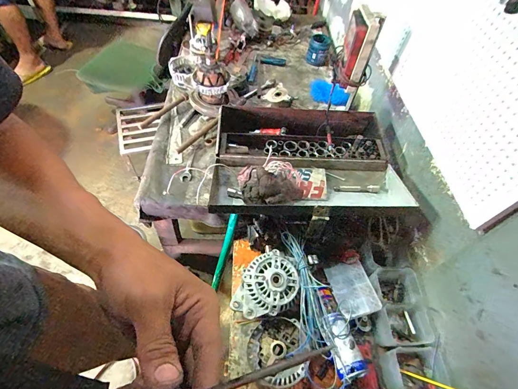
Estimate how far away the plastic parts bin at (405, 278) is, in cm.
74.0
